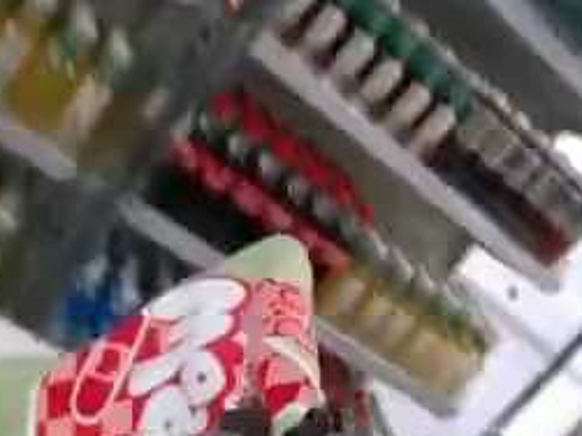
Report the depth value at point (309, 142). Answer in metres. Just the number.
1.65

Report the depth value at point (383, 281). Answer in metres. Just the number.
1.56

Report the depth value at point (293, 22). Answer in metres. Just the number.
1.35

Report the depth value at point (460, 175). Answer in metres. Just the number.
1.58

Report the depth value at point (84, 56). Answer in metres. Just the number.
1.25

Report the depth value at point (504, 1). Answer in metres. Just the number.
1.44

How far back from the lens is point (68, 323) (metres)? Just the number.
1.36

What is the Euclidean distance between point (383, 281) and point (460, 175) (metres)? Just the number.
0.26

